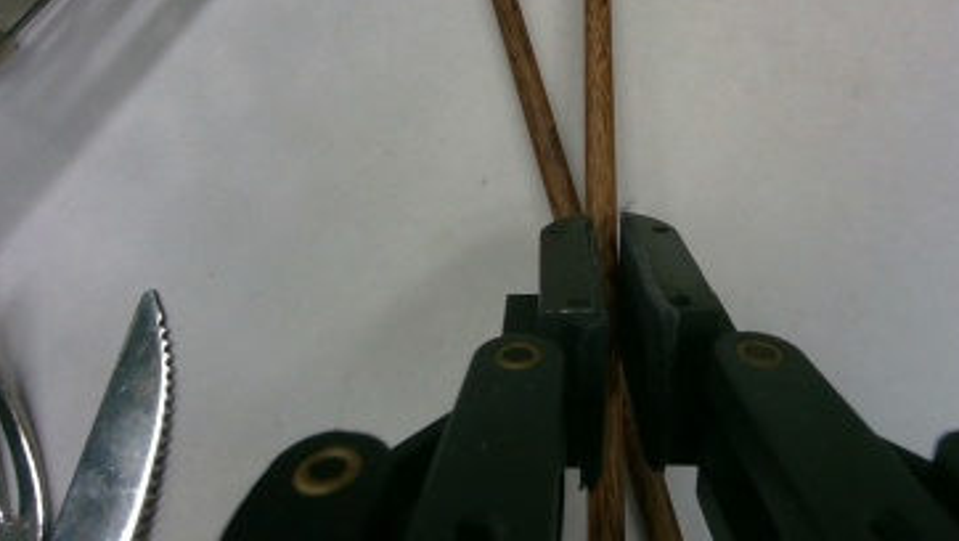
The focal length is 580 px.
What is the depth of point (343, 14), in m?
0.126
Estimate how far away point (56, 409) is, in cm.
10.8
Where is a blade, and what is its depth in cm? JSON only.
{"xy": [109, 499], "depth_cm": 10.6}
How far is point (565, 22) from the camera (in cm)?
12.9
